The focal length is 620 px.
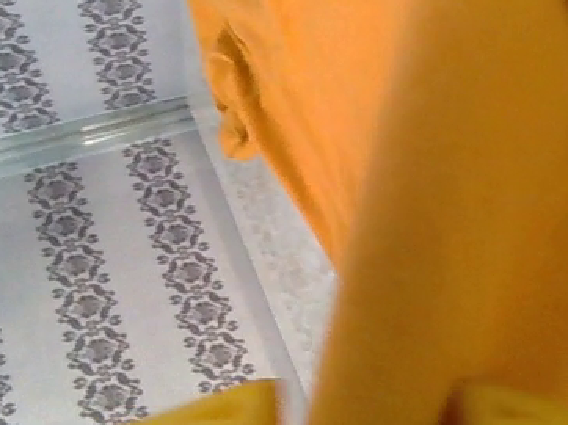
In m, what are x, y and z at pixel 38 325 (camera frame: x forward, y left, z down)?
(0.807, 0.298, 0.137)

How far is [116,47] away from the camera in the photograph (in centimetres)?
81.2

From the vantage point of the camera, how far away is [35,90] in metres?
0.831

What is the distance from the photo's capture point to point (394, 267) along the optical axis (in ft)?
0.293

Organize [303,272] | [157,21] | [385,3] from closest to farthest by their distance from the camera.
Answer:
[385,3], [303,272], [157,21]

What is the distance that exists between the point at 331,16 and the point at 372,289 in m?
0.251

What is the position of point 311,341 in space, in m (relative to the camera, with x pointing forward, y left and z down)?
(0.600, -0.028, 0.122)

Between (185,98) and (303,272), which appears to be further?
(185,98)

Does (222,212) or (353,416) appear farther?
(222,212)

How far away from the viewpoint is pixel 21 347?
794 millimetres

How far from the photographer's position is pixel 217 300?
2.749 feet

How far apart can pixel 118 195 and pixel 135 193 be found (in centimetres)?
2.3

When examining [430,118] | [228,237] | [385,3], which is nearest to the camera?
[430,118]

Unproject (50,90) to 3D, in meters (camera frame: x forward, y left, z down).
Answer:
(0.841, 0.302, -0.162)

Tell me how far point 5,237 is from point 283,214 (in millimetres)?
473

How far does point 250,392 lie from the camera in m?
0.090

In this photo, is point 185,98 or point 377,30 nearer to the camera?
point 377,30

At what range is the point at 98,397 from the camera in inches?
30.47

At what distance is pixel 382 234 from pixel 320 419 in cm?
2.8

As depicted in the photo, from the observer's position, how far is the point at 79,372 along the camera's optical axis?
786 millimetres

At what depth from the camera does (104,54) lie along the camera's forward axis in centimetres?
81.6

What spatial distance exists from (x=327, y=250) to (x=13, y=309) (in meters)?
0.541

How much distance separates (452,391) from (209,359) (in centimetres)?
73.9
